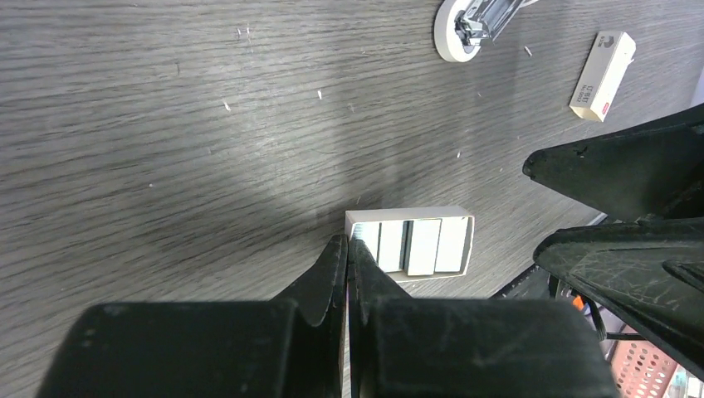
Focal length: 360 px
Give me the depth of the staples at pixel 423,247. Use cm.
15.1

Next, the distance between the small white red-marked box at pixel 603,76 and the staples at pixel 423,247. Use cm.
20.0

Estimate depth: the small white red-marked box at pixel 603,76. Use cm.
24.4

how much further is the staple tray at pixel 415,213 than point 81,216 from the cam
Use cm.
5.4

So how far away from us is point 325,240 in this picture, in cm?
15.4

